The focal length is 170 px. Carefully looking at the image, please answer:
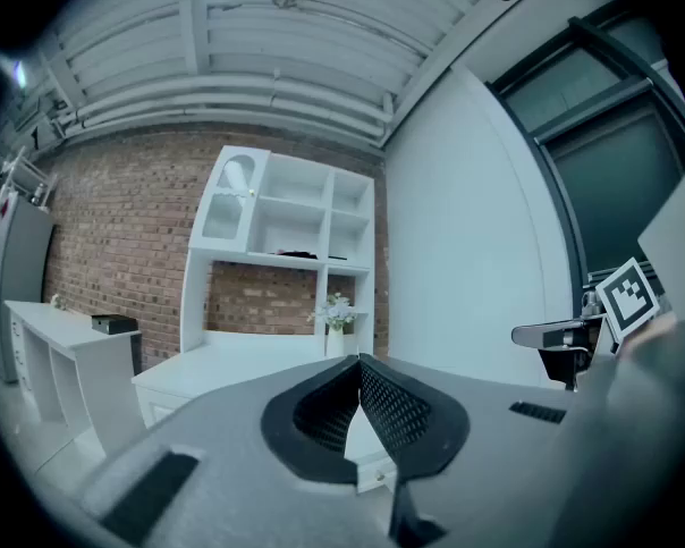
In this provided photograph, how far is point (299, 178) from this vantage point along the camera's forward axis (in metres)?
1.071

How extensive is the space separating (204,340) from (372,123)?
204.5 cm

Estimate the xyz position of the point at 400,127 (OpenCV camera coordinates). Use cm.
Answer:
(54.8, -141.3, 128.6)

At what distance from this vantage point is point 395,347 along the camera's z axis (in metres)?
1.176

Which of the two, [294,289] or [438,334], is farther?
[294,289]

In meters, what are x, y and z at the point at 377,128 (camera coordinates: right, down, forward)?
(0.285, -1.251, 1.184)

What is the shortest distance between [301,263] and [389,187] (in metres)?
1.119

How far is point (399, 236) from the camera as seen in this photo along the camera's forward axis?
1262 mm

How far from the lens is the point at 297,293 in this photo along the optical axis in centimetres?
110.4

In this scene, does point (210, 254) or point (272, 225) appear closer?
point (210, 254)

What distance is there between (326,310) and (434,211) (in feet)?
2.839

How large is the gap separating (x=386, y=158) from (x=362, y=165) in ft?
1.034

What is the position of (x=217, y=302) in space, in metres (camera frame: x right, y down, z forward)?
(-0.779, 0.179, 0.934)

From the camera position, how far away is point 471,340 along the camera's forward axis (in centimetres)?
65.2

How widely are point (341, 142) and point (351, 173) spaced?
716 millimetres

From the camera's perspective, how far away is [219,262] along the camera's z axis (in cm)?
96.7

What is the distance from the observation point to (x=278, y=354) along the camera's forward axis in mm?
833

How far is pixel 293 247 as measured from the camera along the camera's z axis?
107.5cm

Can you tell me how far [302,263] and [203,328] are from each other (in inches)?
27.54

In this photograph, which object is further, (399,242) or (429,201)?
(399,242)

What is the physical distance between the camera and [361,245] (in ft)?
3.651
